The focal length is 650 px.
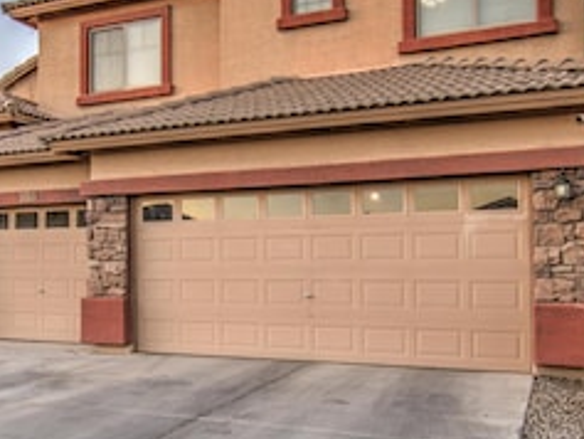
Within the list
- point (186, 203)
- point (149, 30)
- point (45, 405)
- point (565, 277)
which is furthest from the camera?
point (149, 30)

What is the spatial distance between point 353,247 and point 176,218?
3.07 meters

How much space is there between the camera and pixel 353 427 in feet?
20.5

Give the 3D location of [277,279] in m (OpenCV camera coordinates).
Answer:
(-0.27, 0.94, 10.12)

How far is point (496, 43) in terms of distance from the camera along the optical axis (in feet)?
36.9

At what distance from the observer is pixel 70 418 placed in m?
6.43

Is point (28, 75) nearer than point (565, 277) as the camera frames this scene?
No

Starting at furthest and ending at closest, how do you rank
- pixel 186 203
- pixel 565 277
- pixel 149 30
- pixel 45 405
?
pixel 149 30
pixel 186 203
pixel 565 277
pixel 45 405

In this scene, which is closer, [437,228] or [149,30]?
[437,228]

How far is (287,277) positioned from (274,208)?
1.11 metres

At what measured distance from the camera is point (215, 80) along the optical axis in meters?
13.5

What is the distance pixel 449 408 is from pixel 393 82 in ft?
17.8

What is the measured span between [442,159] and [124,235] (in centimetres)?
534

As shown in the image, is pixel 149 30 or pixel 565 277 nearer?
pixel 565 277

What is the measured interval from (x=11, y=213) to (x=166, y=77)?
14.3 feet

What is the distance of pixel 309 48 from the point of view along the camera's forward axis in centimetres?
1242

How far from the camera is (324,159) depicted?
9.86 m

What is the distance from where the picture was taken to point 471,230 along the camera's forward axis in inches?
366

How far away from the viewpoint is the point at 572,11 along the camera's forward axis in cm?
1093

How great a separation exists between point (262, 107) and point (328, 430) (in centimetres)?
561

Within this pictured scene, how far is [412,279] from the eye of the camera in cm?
945

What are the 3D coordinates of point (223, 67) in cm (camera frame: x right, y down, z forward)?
(-144, -306, 1301)

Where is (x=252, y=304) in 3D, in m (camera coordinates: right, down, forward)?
(-0.66, 1.35, 10.22)
